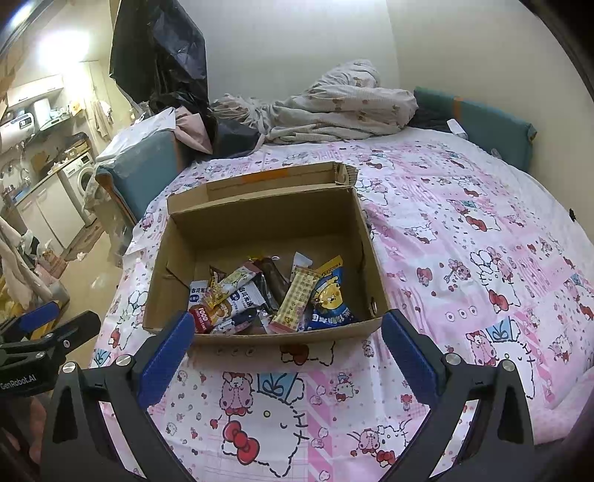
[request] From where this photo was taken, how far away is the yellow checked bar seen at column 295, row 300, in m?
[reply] It's about 0.284 m away.
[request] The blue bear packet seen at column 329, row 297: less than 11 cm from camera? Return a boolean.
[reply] False
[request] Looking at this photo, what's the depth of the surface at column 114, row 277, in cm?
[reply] Close to 116.9 cm.
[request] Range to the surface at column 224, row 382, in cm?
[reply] Depth: 25.2 cm.
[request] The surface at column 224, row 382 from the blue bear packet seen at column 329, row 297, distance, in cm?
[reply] About 17.8 cm.
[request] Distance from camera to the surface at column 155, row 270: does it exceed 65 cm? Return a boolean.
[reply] False
